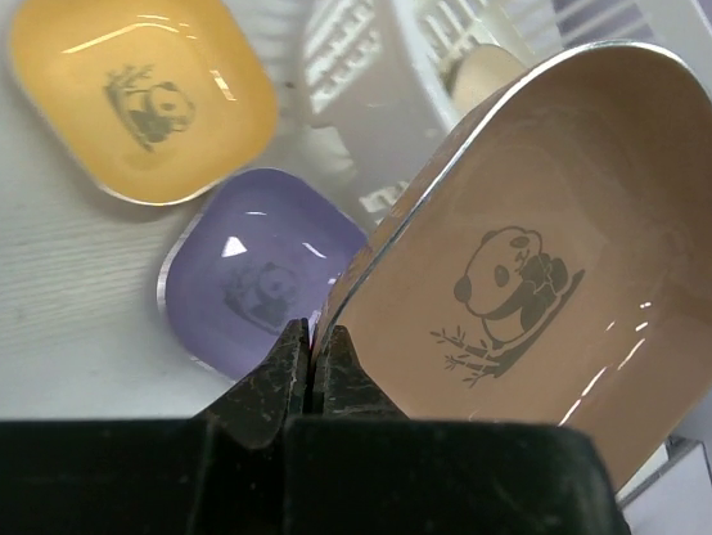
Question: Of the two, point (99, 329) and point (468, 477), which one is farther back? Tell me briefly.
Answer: Between point (99, 329) and point (468, 477), the more distant from the lens is point (99, 329).

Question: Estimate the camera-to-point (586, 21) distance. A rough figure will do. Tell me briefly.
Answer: Point (586, 21) is at a depth of 487 mm.

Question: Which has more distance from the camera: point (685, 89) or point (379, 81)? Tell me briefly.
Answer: For point (379, 81) versus point (685, 89), the deeper object is point (379, 81).

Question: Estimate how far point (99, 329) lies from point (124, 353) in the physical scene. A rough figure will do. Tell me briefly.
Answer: The estimated distance from point (99, 329) to point (124, 353) is 20 mm.

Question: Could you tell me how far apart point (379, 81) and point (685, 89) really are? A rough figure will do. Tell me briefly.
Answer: The Euclidean distance from point (379, 81) to point (685, 89) measures 191 mm.

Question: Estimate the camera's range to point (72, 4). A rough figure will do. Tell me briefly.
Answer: Measured from the camera, point (72, 4) is 299 mm away.

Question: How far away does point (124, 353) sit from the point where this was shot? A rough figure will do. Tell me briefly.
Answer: The range from the camera to point (124, 353) is 308 mm.

